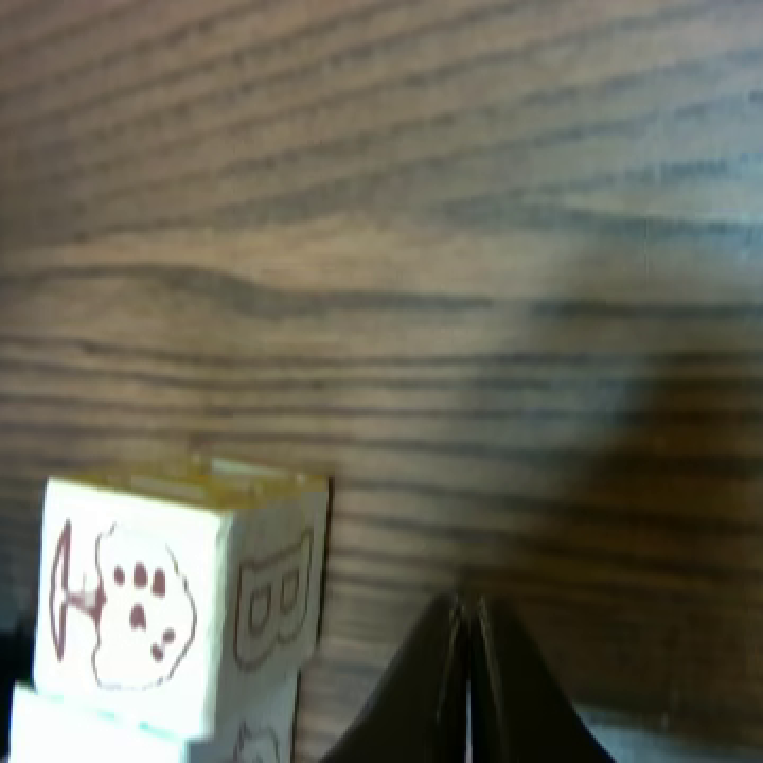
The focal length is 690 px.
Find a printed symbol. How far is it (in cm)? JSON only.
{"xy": [138, 607], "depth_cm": 9.0}
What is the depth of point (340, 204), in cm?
11.2
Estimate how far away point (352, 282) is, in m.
0.112
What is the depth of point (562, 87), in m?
0.101
